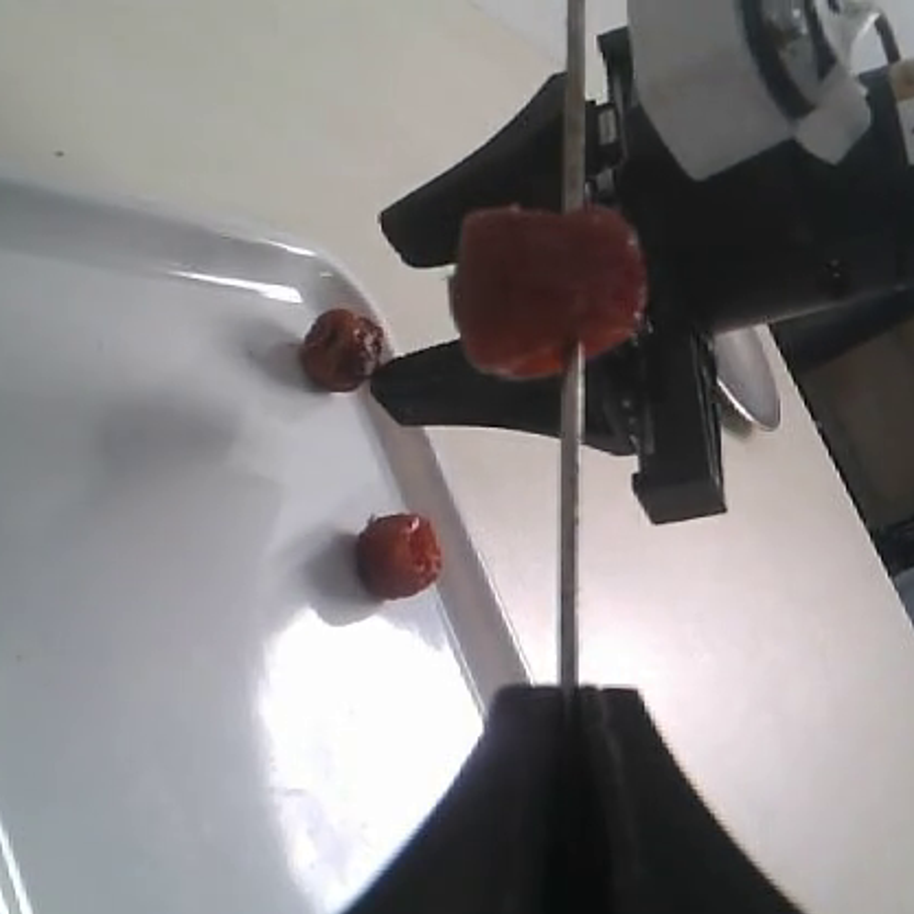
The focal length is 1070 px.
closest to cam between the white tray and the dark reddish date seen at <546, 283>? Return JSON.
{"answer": "dark reddish date"}
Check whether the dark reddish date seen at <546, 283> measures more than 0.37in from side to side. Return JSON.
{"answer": true}
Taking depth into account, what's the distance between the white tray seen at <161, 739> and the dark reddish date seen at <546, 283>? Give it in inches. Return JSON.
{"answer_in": 6.2}
